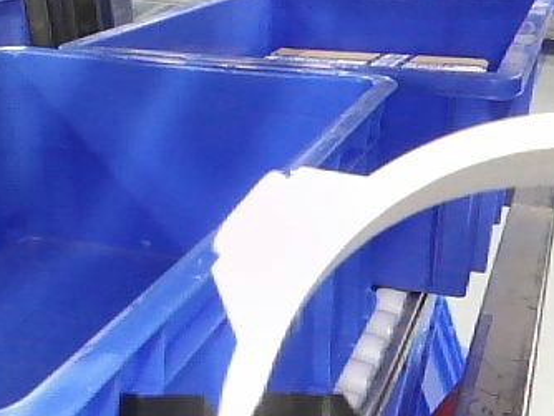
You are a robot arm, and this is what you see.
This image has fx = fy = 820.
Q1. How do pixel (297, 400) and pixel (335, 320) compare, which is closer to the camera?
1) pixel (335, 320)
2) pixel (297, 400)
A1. 2

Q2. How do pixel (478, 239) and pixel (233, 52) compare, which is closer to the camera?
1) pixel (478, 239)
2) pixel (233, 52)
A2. 1

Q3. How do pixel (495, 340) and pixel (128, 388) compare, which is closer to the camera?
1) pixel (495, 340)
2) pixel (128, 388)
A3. 2

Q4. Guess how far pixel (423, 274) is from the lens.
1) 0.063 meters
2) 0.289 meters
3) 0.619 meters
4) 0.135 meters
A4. 3

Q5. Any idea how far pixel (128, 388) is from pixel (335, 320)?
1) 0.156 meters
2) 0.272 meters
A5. 2

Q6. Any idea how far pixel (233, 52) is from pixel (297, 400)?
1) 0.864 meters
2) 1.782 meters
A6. 1

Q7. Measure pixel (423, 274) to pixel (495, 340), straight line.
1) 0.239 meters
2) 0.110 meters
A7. 2

